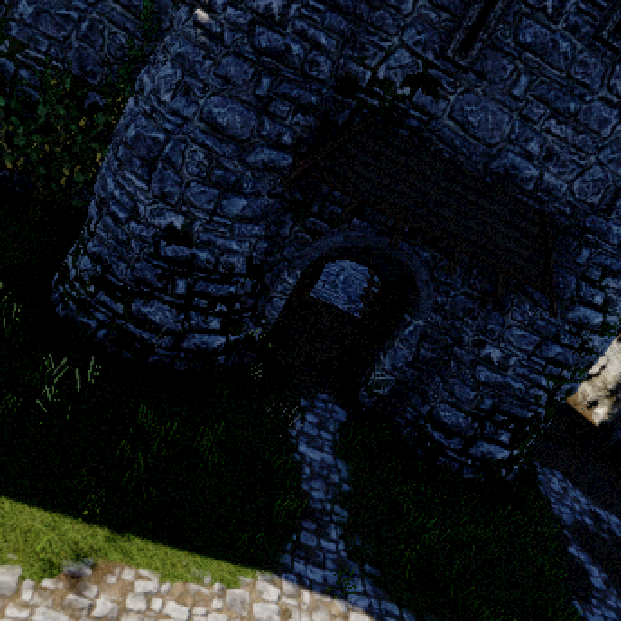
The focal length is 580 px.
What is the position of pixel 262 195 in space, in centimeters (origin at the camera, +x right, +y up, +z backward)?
(-86, 225, -1115)

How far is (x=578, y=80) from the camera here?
1016 centimetres

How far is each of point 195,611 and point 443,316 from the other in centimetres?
760

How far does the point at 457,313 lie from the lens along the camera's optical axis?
42.9 feet

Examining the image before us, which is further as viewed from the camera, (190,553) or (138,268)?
(138,268)

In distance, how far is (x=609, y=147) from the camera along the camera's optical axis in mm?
10835

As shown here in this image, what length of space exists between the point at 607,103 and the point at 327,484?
943cm

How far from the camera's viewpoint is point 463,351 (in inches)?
524

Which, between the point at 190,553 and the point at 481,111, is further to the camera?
the point at 481,111

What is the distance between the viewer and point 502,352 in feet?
42.0

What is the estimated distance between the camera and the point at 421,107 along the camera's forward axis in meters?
10.6

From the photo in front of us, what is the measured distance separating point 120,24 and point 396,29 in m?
6.59

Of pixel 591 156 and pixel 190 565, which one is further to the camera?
pixel 591 156

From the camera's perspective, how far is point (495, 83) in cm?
1028

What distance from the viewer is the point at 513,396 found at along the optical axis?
1338 centimetres

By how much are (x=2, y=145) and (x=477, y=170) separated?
1113cm

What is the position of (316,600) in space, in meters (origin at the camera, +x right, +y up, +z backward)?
(0.18, -4.63, -9.82)

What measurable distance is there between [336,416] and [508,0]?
9.44m

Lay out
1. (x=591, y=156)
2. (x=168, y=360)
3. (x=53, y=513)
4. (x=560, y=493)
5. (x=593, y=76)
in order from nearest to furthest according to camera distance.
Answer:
(x=53, y=513), (x=593, y=76), (x=591, y=156), (x=168, y=360), (x=560, y=493)

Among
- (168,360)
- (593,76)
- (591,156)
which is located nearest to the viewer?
(593,76)

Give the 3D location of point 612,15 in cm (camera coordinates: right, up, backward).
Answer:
(546, 534, -944)

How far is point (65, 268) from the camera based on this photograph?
12.8 metres

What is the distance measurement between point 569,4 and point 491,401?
8.62m
